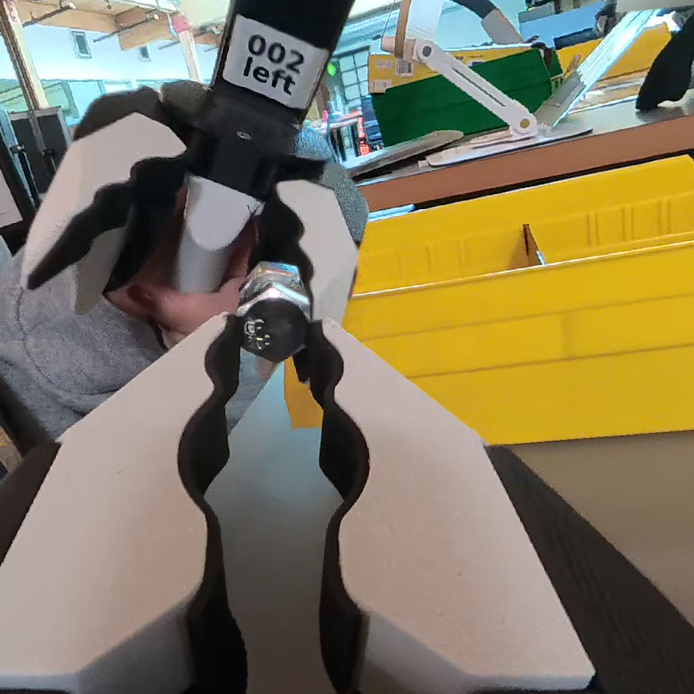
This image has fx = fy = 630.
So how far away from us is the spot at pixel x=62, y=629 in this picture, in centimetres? Maybe 6.4 cm.
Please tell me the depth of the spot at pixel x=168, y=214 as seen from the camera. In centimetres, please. Close to 23.4 cm.
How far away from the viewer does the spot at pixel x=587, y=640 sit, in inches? It's roughly 2.7 in from the lens.
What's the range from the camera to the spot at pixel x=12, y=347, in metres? Depth: 0.322 m.
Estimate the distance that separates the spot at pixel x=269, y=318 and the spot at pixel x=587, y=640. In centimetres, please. Around 9.4 cm.
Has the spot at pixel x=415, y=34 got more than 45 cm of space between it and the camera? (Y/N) Y
